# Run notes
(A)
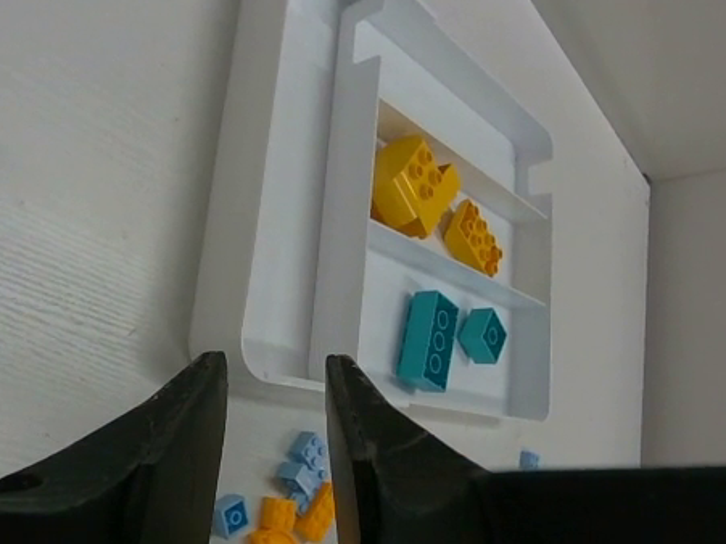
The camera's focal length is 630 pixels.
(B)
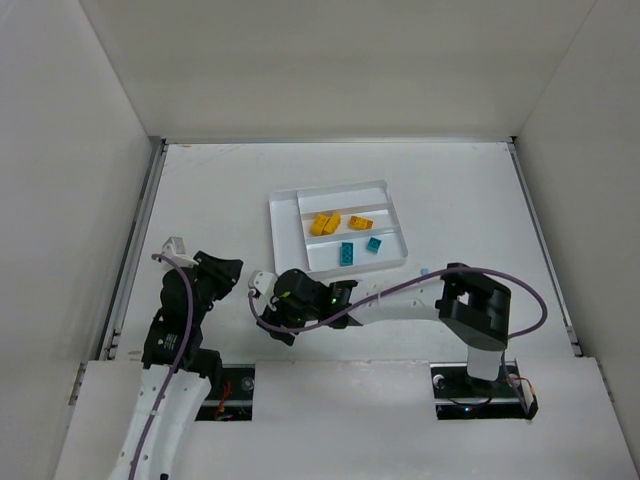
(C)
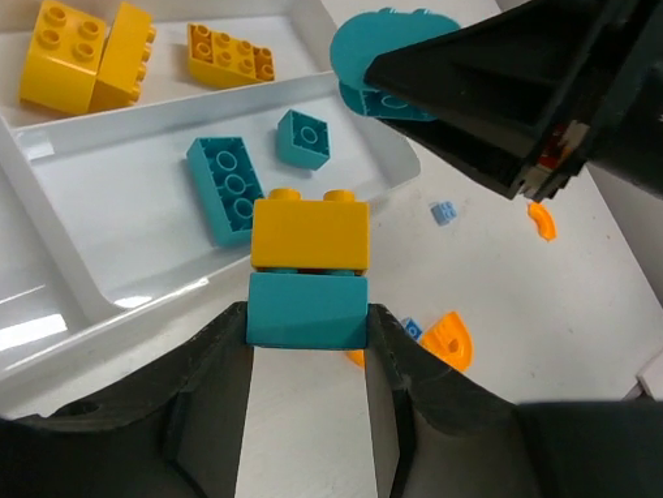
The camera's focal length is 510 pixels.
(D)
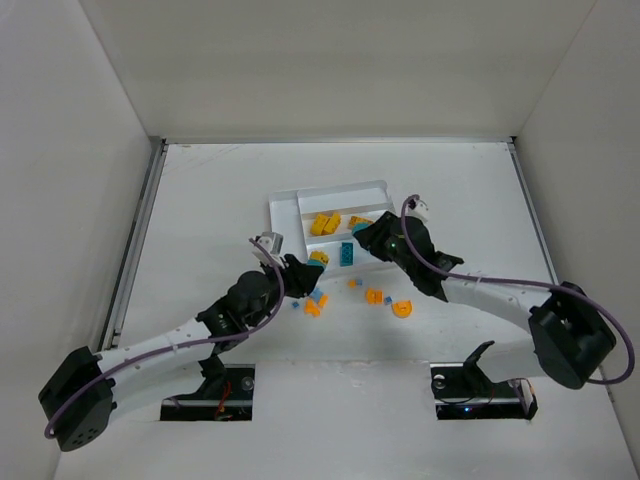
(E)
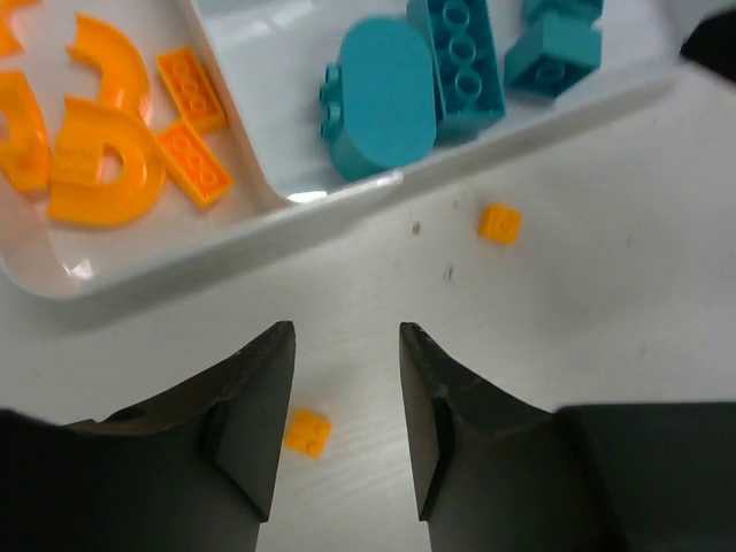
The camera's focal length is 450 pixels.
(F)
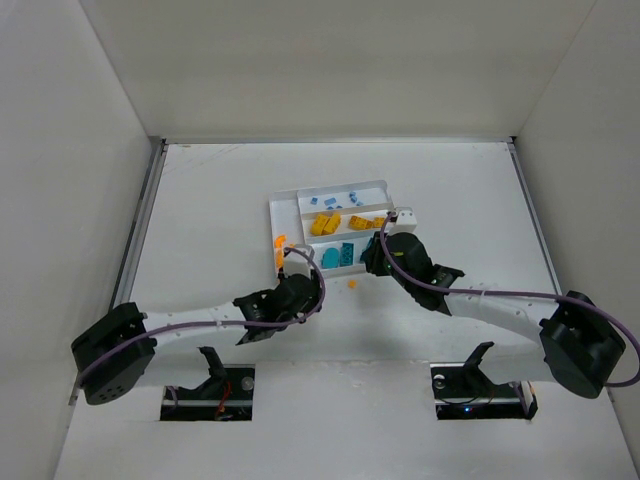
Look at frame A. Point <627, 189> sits 881 mm from the camera.
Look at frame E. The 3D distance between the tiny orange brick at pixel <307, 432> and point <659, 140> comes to 250 mm.
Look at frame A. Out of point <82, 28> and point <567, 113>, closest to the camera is point <82, 28>.
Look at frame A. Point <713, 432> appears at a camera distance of 833 mm.
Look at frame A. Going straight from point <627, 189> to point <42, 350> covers 810 mm.
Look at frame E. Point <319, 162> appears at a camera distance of 202 mm.
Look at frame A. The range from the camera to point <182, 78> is 319 mm.
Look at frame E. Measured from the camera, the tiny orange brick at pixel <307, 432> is 190 mm away.
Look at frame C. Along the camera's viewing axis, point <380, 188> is 414 mm out.
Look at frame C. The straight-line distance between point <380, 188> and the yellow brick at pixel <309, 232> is 280 mm.
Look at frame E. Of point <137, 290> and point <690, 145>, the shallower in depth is point <137, 290>.
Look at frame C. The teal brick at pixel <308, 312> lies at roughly 136 mm from the camera.
